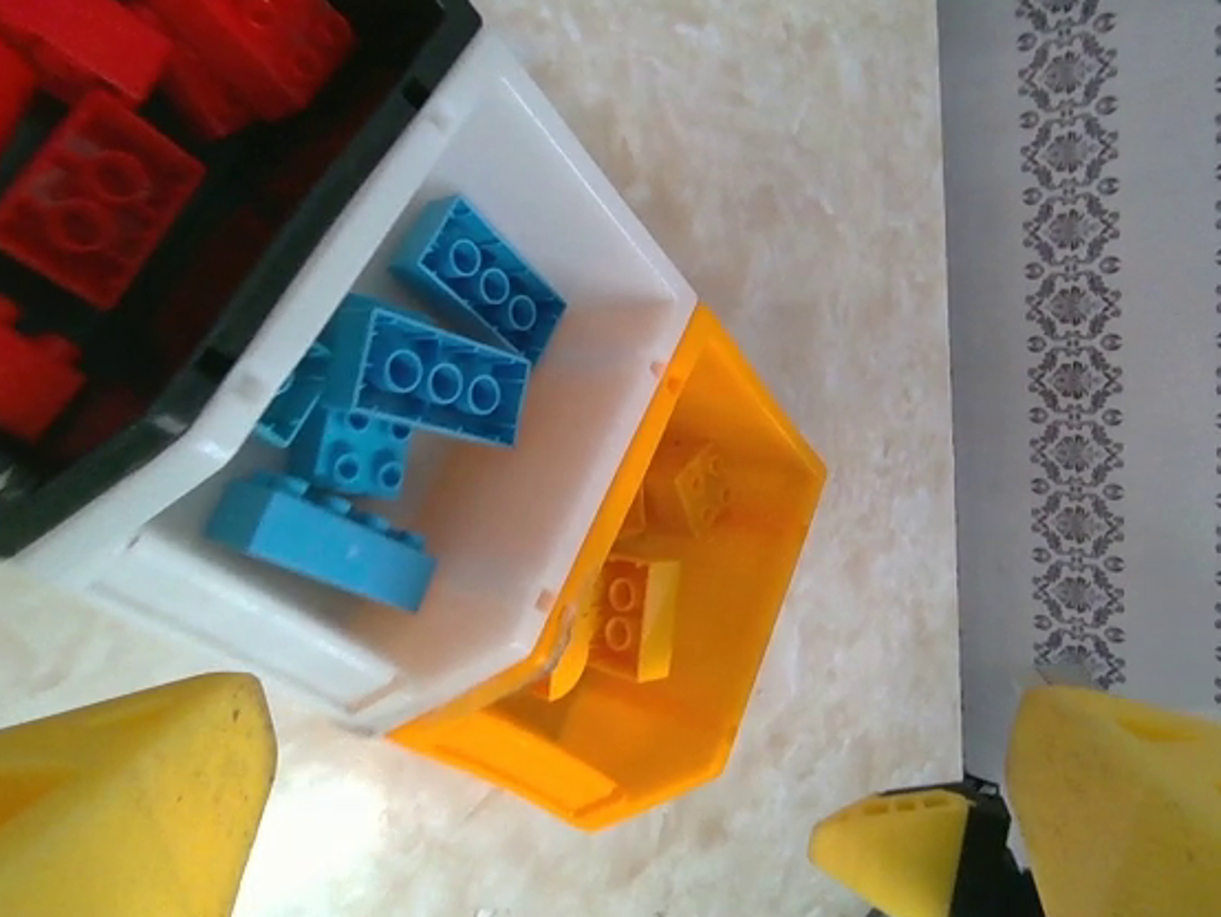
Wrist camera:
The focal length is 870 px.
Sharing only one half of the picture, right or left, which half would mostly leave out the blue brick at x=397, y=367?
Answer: right
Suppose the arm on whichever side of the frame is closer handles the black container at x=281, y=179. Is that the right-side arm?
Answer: no
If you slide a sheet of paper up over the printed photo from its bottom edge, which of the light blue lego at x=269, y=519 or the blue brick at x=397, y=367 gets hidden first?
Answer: the light blue lego
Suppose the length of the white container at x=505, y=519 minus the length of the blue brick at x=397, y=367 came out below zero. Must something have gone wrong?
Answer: yes
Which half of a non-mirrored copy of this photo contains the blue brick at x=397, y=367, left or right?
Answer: left
